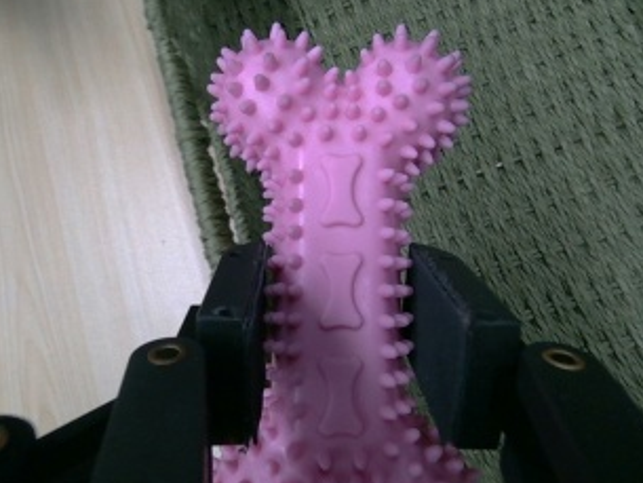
the pink spiky bone toy near (340, 254) camera range (cm):
7.9
measured depth of the surface at (544, 370) (cm):
6.3
depth to the surface at (45, 32) (cm):
32.2
the surface at (521, 277) depth (from camera) (cm):
23.5
3D distance between the pink spiky bone toy near (340, 254) and the surface at (544, 370) (cm):
3.4
depth at the surface at (264, 418) (cm):
7.8
